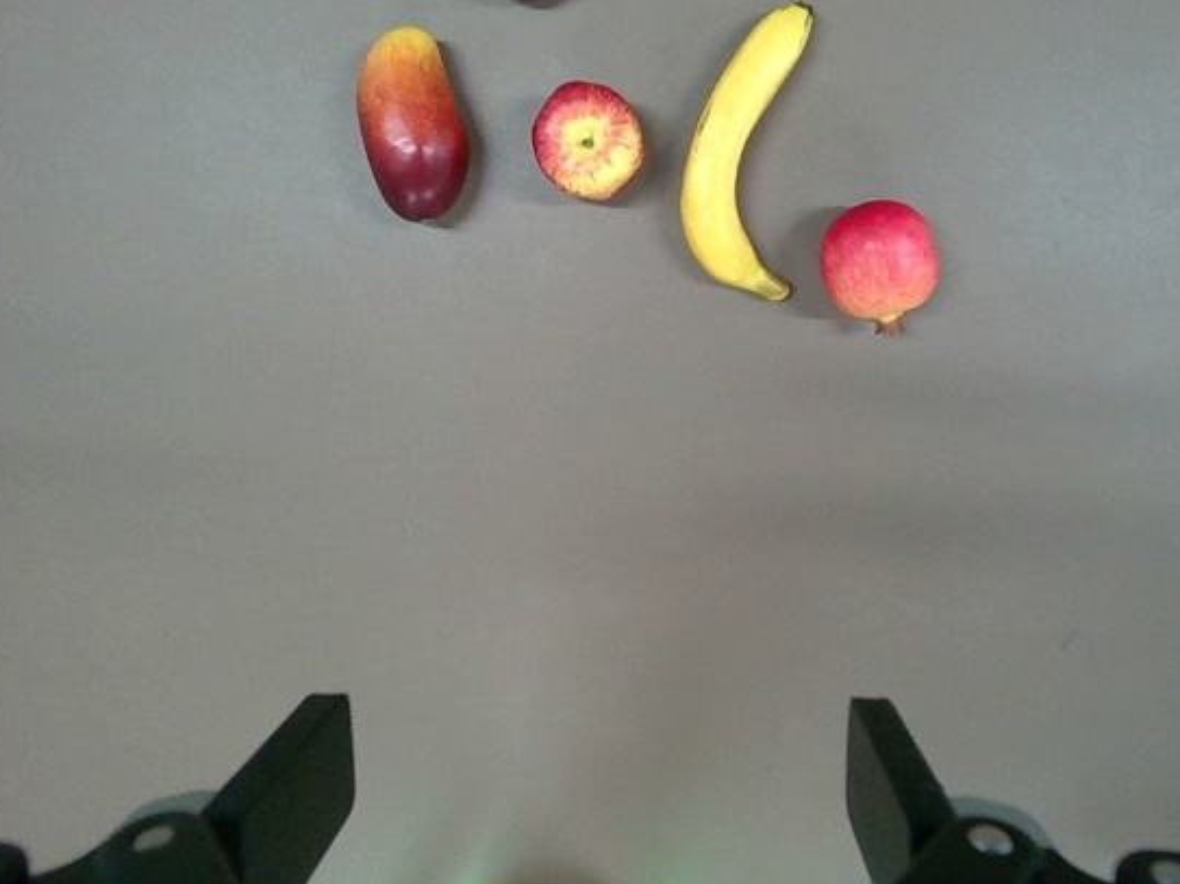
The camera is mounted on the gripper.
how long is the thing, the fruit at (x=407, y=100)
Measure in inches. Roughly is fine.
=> 5
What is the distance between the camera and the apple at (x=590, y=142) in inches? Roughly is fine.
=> 21
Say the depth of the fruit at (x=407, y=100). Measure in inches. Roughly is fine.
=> 21
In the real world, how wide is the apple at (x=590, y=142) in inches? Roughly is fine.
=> 3
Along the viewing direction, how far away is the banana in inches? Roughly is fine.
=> 21
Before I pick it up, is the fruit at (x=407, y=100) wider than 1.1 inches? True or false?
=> True.
